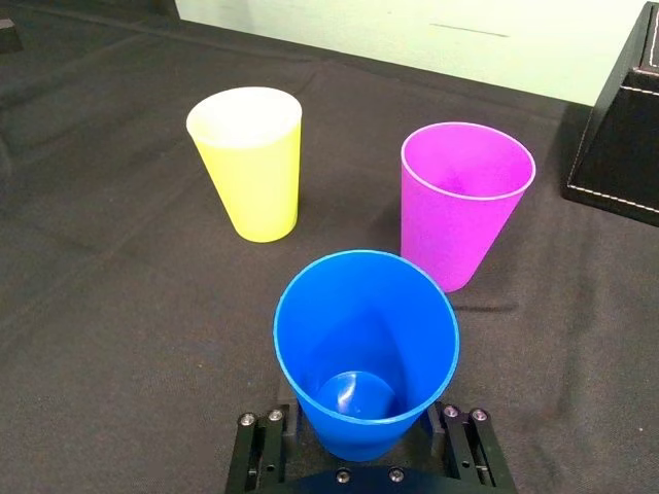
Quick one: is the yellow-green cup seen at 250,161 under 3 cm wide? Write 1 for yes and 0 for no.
0
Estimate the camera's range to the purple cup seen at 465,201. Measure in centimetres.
17.6 cm
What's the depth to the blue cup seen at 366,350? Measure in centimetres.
18.4 cm
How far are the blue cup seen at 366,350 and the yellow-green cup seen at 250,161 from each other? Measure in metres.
0.112 m
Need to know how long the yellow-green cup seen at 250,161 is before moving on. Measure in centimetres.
9.3 cm
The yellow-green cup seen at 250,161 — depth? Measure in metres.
0.212 m
